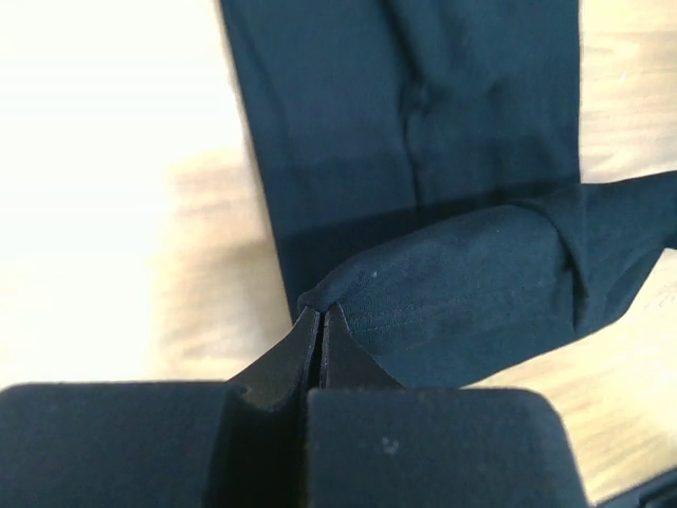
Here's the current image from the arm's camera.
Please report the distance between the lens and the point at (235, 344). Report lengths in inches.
approx. 9.3 inches
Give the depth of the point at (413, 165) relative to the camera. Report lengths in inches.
approx. 9.7 inches
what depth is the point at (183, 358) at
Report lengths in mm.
approx. 229 millimetres
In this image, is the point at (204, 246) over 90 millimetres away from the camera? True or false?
true
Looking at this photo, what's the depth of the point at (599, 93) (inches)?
approx. 11.4 inches
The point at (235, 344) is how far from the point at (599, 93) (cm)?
approx. 29.8 centimetres
